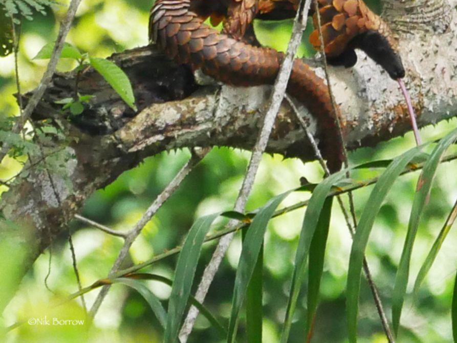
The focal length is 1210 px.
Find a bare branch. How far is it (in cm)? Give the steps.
Pixel: (145, 221)
Edges: (89, 316), (208, 149)
Size in the image = √((208 - 89)² + (316 - 149)²) = 205 px
Physical size ≈ 29.2 cm
Distance = focal length · physical size / size in the image = 1210 · 29.2 / 205 = 172.4 cm
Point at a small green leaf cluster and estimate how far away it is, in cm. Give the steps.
Pixel: (97, 64)
Edges: (39, 51), (134, 98)
Size in the image = √((134 - 39)² + (98 - 51)²) = 106 px
Physical size ≈ 12.9 cm
Distance = focal length · physical size / size in the image = 1210 · 12.9 / 106 = 147.3 cm
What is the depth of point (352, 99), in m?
1.759
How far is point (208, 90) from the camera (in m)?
1.669
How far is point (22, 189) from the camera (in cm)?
152.4
